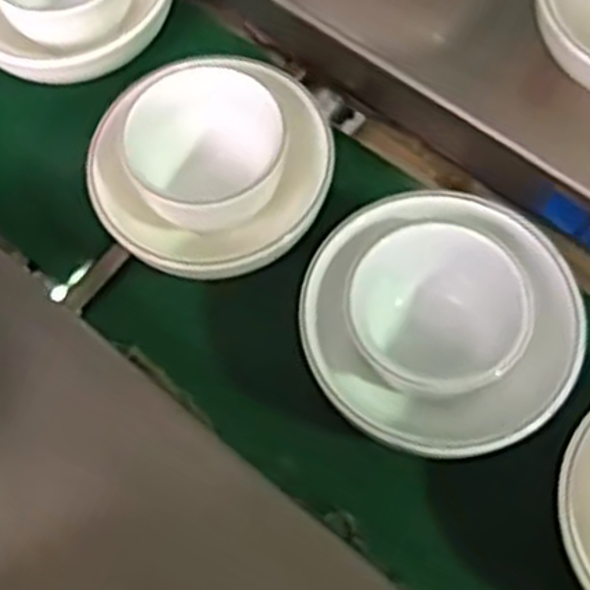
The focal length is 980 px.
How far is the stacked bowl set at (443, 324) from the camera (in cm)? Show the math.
Endpoints: (298, 324), (587, 324)
Real size ~ 12.7 cm
Apparent size = 587 - 298 = 289 px
Distance from the camera = focal length * real size / apparent size = 980 * 12.7 / 289 = 43.1 cm
